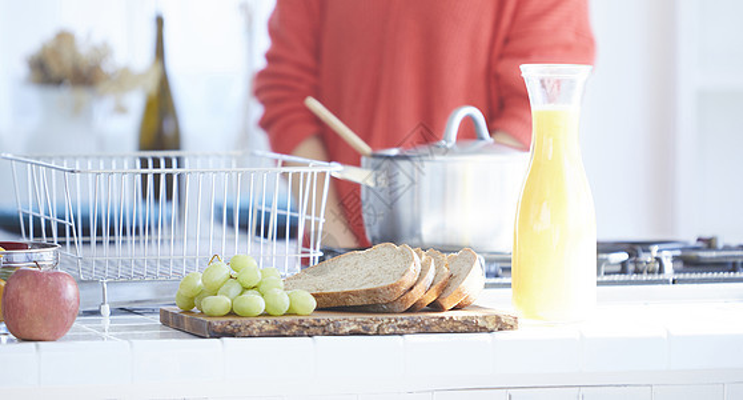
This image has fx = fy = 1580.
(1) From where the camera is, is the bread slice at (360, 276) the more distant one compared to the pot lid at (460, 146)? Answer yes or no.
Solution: No
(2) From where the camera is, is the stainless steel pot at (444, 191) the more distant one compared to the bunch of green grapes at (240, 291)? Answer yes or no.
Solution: Yes
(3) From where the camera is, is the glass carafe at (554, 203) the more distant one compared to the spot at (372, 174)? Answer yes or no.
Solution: No
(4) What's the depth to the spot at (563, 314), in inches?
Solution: Estimated at 57.4 inches.
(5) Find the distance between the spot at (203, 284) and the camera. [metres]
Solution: 1.439 metres, roughly.
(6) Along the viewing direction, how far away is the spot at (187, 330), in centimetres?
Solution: I'd estimate 142.1 centimetres.
